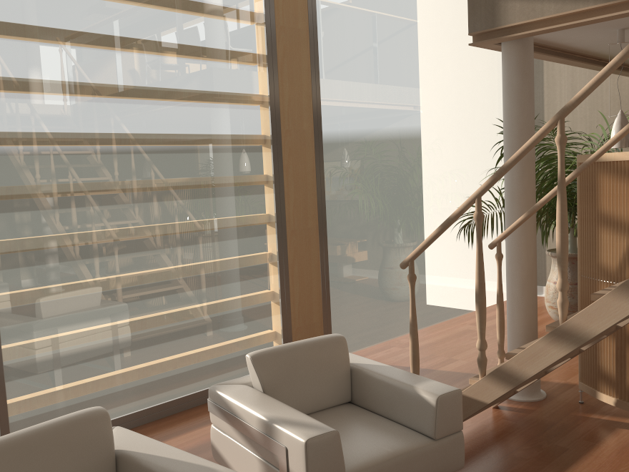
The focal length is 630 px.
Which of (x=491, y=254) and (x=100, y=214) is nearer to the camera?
(x=100, y=214)

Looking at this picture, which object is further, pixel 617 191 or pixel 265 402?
pixel 617 191

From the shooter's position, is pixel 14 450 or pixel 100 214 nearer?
pixel 14 450

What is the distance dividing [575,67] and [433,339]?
360 centimetres

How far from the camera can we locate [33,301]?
3.69 metres

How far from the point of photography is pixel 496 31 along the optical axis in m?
4.11

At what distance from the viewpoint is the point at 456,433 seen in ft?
9.67

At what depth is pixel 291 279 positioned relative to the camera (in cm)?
512

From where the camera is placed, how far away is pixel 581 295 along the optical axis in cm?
412

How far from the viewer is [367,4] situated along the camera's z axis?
5.67 metres

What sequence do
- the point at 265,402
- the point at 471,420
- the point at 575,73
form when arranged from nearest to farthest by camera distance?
the point at 265,402 < the point at 471,420 < the point at 575,73

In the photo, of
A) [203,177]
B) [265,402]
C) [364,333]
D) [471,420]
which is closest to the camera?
[265,402]

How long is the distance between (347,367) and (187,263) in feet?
5.22

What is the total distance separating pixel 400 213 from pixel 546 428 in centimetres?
272

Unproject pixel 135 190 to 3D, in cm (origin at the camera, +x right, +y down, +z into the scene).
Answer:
(-116, -30, 413)

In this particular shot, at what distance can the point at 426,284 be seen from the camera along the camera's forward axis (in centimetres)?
644

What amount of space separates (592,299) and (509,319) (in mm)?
1589

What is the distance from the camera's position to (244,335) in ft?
15.7

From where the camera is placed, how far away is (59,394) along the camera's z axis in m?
3.82

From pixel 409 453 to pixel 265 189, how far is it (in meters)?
2.61

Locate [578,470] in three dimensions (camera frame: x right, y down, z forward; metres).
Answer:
(1.37, 1.22, 3.29)

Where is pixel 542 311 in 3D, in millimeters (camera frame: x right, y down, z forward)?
(2479, 821, 6893)

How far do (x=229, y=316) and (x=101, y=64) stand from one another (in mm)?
1949
